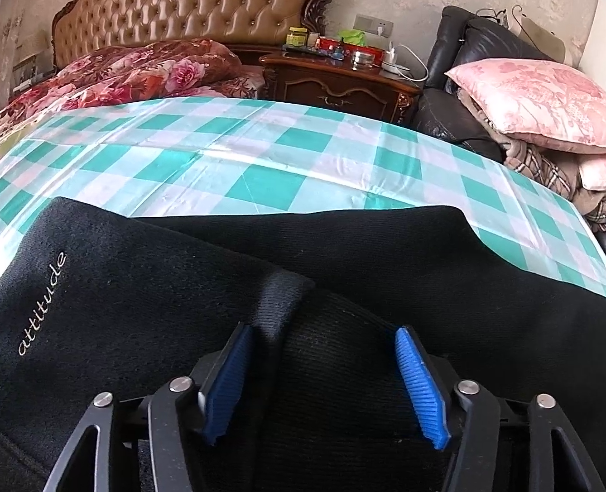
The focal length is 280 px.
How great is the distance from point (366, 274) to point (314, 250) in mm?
28

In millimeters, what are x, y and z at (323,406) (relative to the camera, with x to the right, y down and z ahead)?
(6, 54, 84)

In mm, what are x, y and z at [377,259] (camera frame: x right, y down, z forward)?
(38, 6, 139)

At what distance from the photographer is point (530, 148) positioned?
435 millimetres

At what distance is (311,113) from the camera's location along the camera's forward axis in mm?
357

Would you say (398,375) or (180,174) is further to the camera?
(180,174)

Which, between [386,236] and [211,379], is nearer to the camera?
[211,379]

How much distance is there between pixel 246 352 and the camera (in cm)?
9.2

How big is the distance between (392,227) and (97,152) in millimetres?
349

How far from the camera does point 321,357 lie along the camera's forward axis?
0.307 feet

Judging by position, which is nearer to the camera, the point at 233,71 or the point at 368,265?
the point at 368,265

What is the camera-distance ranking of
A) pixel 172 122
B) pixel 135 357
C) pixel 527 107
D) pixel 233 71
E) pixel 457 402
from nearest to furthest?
1. pixel 457 402
2. pixel 135 357
3. pixel 172 122
4. pixel 527 107
5. pixel 233 71

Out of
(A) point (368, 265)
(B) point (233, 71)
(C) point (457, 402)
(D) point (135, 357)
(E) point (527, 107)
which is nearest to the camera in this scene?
(C) point (457, 402)

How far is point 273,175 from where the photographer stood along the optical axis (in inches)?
9.25

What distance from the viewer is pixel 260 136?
11.50 inches

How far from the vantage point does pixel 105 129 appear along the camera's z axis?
0.33m

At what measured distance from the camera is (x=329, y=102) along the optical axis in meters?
0.84

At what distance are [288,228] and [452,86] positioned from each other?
978 millimetres

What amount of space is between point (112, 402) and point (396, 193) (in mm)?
243

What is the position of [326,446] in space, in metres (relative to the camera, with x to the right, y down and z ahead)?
(0.007, 0.066, 0.075)

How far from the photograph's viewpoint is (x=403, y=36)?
91.2cm

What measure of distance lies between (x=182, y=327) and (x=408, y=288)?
0.11 meters

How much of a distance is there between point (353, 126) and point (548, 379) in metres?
0.34
